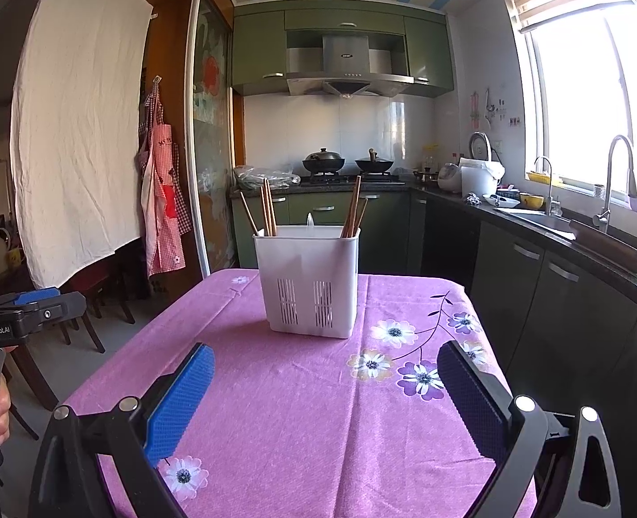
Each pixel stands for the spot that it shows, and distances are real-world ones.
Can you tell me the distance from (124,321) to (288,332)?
1.990m

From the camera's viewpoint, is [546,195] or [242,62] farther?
[242,62]

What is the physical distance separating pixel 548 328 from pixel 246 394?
87.1 centimetres

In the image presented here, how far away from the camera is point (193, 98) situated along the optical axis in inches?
46.96

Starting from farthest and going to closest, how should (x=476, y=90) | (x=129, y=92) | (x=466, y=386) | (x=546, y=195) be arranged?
1. (x=476, y=90)
2. (x=546, y=195)
3. (x=129, y=92)
4. (x=466, y=386)

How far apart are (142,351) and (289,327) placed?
25.7 cm

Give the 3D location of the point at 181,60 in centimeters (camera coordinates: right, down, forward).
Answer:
(-72.4, -105.3, 103.2)

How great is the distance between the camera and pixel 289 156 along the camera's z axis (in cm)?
225.4

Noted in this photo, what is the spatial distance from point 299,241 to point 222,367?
20.6 centimetres

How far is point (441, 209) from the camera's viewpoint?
141.0 cm

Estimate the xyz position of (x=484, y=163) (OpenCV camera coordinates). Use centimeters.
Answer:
(85.6, -50.4, 117.4)

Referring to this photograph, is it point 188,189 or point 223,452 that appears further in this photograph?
point 188,189

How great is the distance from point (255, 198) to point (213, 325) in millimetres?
1531

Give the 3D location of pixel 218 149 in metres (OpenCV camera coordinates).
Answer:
(-0.671, -0.739, 1.655)

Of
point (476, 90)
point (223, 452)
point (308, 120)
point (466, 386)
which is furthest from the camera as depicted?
point (308, 120)

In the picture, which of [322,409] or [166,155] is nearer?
[322,409]

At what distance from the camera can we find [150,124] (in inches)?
44.35

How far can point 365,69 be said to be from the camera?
1758mm

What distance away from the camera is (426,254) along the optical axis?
1671 mm

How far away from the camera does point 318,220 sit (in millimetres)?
1933

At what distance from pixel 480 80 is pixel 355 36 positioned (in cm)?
102.8

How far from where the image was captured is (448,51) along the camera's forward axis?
1.608 m

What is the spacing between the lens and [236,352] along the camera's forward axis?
1.247 ft
